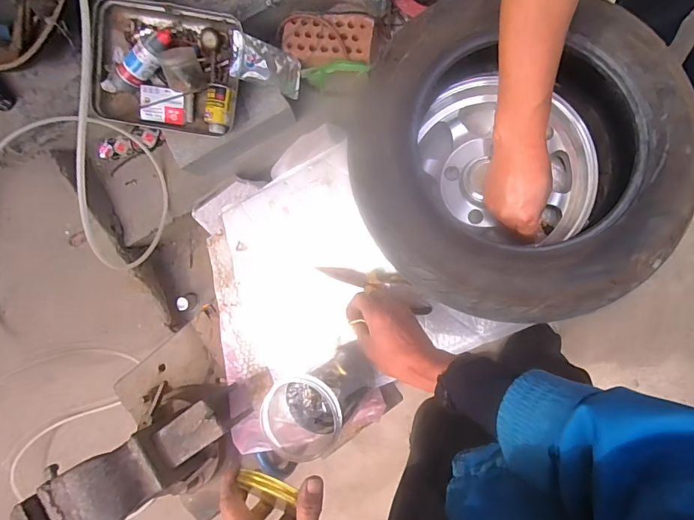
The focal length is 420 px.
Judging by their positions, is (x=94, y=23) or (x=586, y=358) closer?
(x=94, y=23)

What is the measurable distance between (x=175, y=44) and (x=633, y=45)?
39.82 inches

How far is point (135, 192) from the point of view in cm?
127.3

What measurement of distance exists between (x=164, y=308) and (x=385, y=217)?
105.1 centimetres

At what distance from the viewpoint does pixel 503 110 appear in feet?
1.454

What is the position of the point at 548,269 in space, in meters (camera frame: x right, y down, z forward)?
(0.215, 0.010, 0.427)

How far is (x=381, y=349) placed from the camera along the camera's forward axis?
51.3 cm

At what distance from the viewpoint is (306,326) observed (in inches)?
27.04

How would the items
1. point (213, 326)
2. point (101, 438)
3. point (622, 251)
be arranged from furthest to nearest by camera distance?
1. point (101, 438)
2. point (213, 326)
3. point (622, 251)

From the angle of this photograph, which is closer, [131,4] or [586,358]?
[131,4]

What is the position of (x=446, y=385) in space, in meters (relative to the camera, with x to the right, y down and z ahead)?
(0.108, 0.136, 0.444)

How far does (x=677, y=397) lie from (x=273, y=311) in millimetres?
1244

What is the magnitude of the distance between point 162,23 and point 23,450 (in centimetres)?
134.2

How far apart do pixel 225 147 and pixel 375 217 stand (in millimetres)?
773

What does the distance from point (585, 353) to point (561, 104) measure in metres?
0.937

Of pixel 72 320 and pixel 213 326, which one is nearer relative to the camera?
pixel 213 326

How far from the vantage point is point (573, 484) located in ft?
1.033

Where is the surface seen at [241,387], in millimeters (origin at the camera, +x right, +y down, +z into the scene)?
(-169, 207, 692)

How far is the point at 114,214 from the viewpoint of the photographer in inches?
50.00

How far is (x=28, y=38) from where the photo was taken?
1.110 metres

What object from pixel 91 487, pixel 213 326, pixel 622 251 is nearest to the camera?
pixel 622 251

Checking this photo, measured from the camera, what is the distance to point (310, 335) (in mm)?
685

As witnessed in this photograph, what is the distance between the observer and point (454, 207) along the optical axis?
1.942 ft
